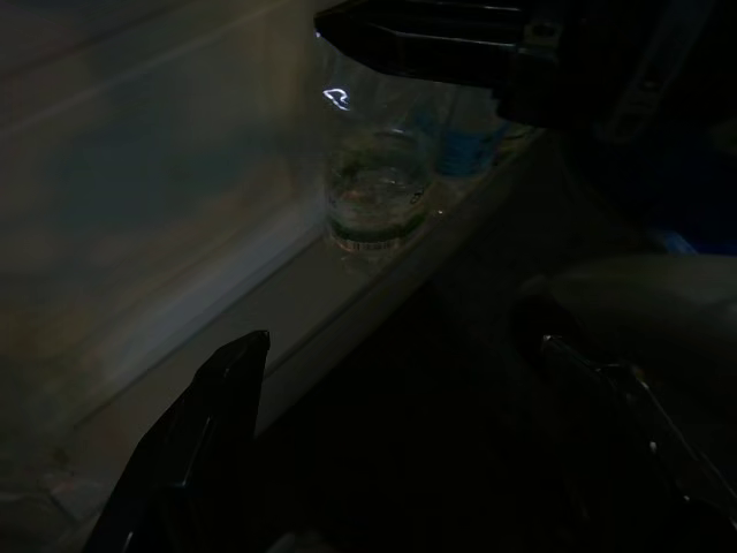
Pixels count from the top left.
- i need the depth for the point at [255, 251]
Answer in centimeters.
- Approx. 37.5 centimeters
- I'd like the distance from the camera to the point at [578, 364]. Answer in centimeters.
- Approx. 9.1 centimeters
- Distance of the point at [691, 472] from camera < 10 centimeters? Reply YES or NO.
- YES
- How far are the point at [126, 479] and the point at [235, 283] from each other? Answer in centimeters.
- Approx. 31.4 centimeters
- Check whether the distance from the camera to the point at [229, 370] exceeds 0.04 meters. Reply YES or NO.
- YES
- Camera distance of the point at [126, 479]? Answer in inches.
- Approx. 2.6 inches
